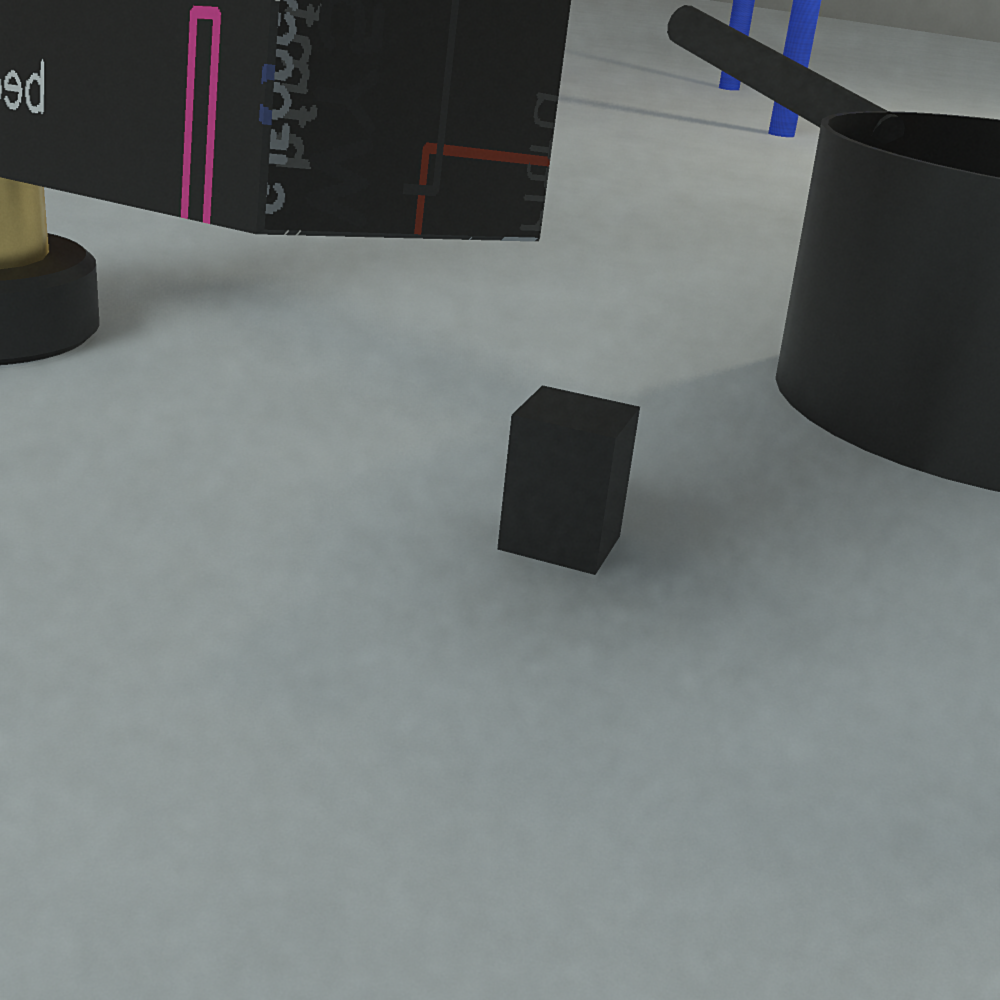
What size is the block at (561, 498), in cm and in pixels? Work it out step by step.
True span ≈ 5.5 cm
Opposite edges: (551, 563), (578, 393)
Apparent span = √((578 - 551)² + (563 - 393)²) = 172 px
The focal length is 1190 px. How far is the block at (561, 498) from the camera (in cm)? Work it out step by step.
Depth = focal length · true span / apparent span = 1190 · 5.5 / 172 = 38.1 cm
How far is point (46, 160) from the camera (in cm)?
19.8
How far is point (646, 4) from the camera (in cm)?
325.3
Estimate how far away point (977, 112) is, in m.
1.638
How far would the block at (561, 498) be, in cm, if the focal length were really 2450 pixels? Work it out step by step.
Depth = focal length · true span / apparent span = 2450 · 5.5 / 172 = 78.3 cm
